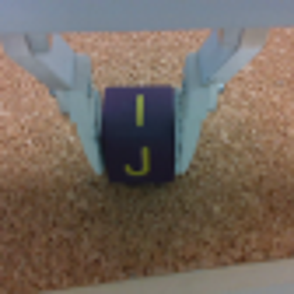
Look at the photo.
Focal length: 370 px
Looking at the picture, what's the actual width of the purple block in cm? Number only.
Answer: 3.3
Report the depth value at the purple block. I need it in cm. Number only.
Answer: 17.0
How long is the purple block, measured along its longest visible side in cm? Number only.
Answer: 4.9
